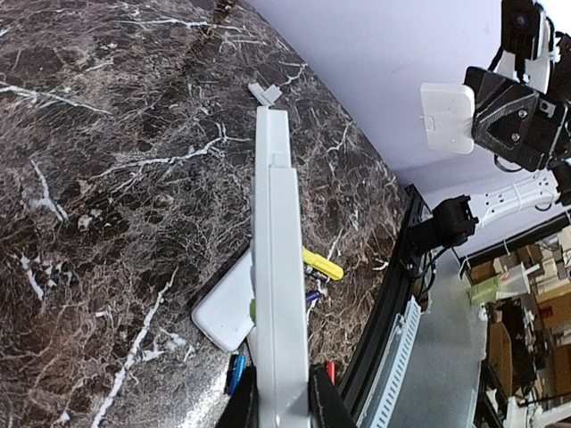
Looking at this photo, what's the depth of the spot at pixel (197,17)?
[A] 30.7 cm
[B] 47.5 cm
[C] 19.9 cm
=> B
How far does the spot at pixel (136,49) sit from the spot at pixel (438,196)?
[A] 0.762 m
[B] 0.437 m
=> A
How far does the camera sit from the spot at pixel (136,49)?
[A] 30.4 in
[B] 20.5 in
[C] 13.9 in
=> C
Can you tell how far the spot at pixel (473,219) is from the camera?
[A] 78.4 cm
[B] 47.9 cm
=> B
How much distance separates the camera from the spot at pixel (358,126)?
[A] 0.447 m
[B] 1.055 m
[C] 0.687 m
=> C
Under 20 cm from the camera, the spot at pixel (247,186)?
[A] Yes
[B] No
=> B
